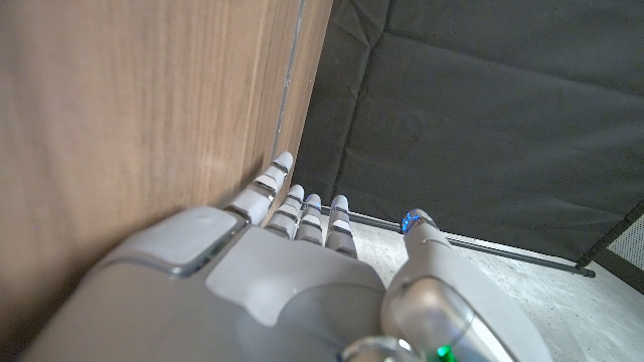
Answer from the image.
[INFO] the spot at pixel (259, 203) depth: 104 millimetres
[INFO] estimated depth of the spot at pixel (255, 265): 64 millimetres
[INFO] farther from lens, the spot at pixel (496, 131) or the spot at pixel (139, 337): the spot at pixel (496, 131)
